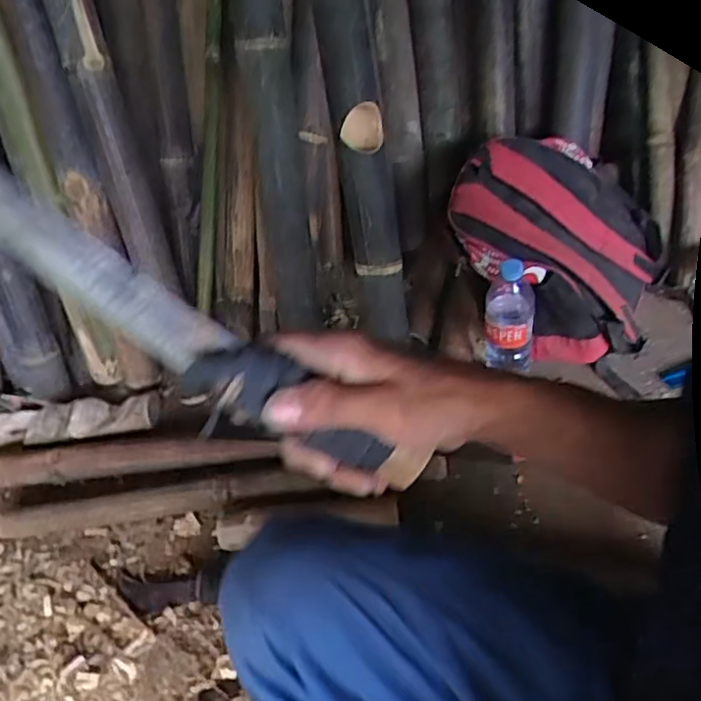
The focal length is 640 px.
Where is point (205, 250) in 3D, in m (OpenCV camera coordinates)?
(-0.254, -0.175, 1.114)

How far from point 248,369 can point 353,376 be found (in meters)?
0.058

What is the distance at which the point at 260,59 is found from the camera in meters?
0.800

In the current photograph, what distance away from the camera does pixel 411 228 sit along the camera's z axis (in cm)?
118.8

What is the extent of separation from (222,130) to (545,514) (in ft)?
2.409

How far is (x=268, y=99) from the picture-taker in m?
0.920

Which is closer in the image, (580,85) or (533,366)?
(533,366)

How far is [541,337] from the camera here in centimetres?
95.4

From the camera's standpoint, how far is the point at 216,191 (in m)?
1.100

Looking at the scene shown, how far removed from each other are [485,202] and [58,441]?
2.505 feet

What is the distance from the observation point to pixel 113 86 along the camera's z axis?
854 millimetres

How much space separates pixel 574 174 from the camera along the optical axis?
40.72 inches

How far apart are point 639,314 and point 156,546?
830mm

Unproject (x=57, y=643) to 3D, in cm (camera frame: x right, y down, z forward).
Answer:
(-37.4, 37.4, 81.0)

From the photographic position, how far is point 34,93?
87.9cm

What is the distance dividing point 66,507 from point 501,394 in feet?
2.473

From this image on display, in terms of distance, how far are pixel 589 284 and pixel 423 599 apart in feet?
2.309

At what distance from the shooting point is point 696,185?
3.386ft

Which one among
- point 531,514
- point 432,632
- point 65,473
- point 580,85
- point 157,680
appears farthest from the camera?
point 580,85

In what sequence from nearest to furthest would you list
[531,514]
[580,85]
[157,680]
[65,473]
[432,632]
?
[432,632], [157,680], [531,514], [65,473], [580,85]

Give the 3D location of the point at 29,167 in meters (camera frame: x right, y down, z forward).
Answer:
(-0.468, -0.267, 0.926)

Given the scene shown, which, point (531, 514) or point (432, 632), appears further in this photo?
point (531, 514)

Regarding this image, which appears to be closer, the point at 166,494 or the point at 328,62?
the point at 328,62
